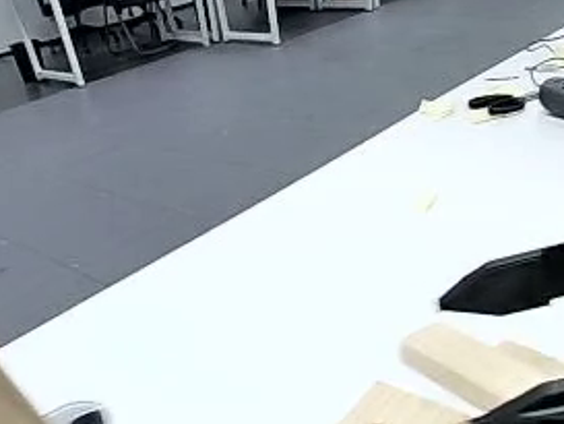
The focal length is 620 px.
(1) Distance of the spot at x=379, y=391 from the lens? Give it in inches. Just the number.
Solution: 16.2
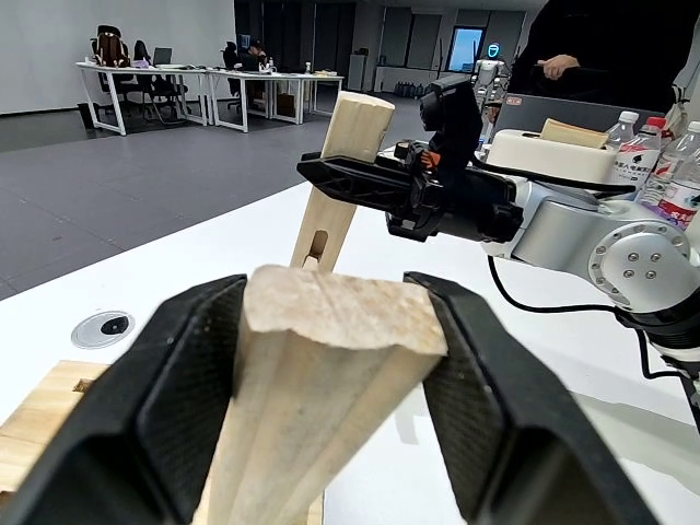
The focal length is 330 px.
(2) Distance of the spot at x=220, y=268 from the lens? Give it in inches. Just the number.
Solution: 19.5
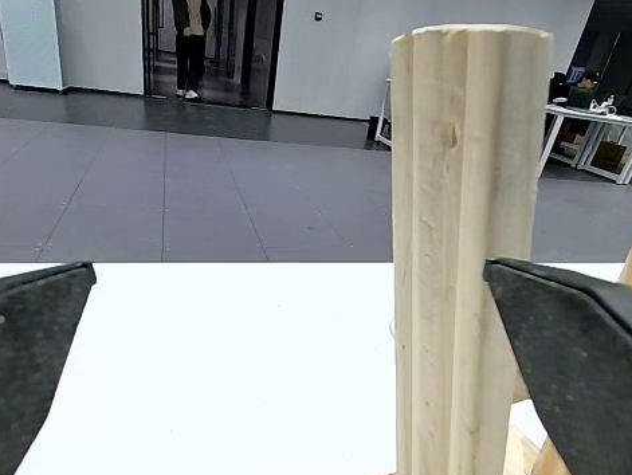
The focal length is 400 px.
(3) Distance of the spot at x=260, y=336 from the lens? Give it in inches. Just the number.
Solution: 13.7
